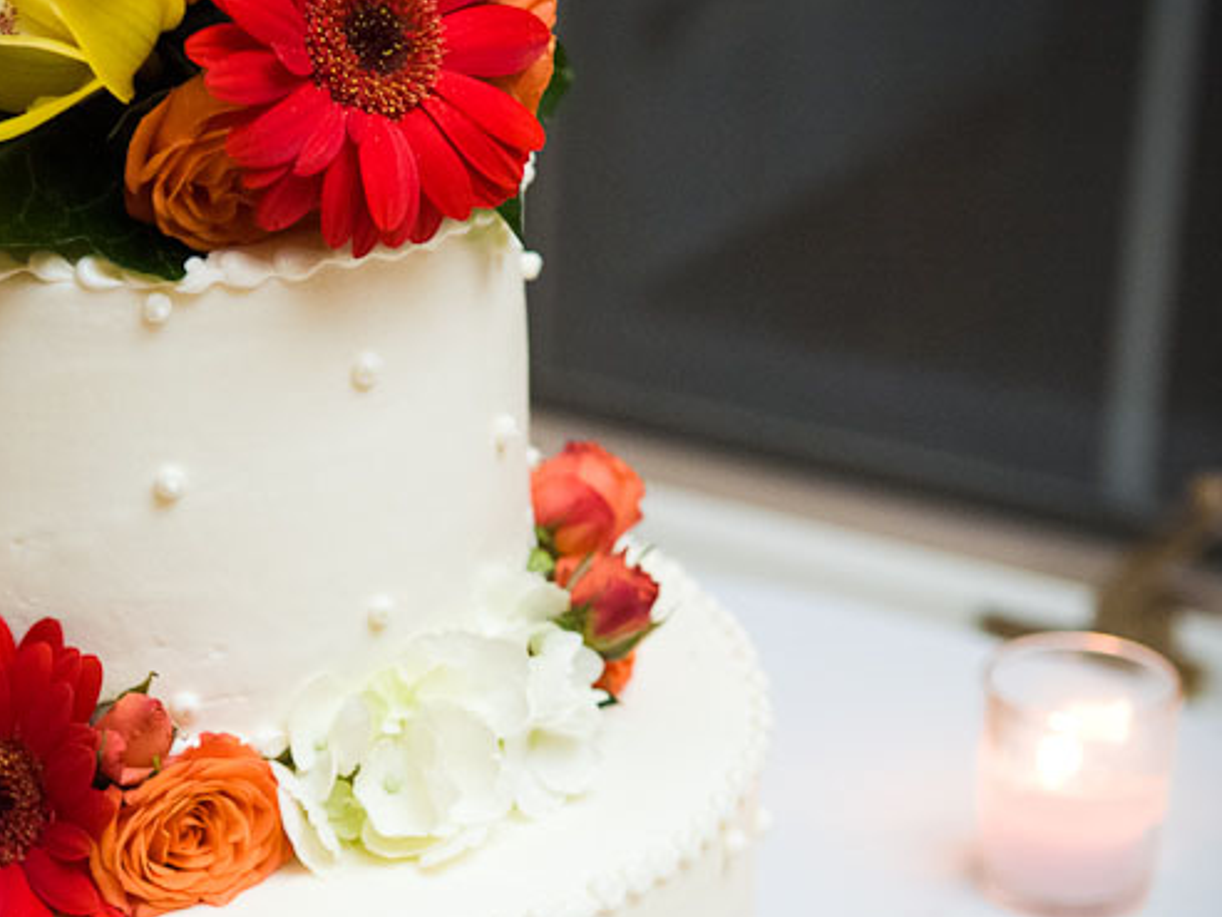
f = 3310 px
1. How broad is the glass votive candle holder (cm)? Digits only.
4.7
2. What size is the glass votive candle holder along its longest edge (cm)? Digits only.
6.9
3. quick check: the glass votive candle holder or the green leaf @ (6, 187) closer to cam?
green leaf
